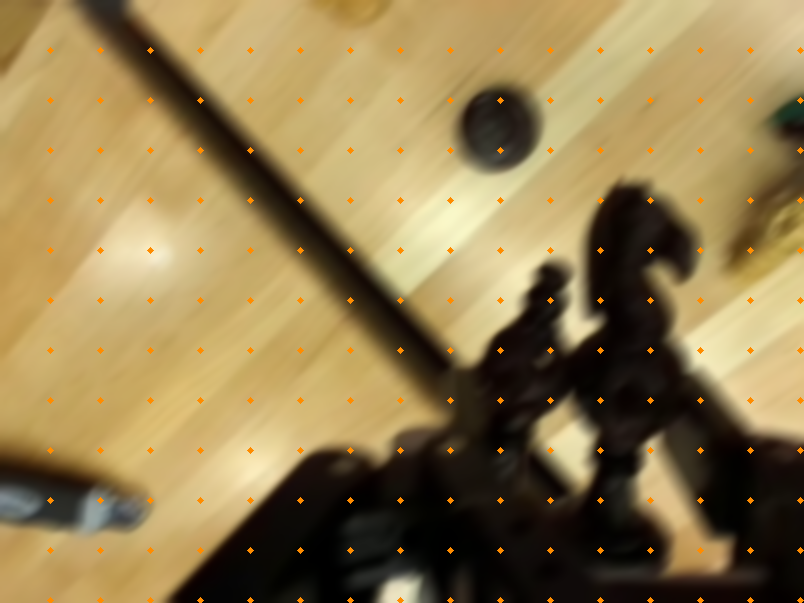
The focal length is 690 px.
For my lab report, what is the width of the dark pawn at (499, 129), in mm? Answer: roughly 36 mm
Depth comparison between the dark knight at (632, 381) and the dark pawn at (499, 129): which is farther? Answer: the dark pawn
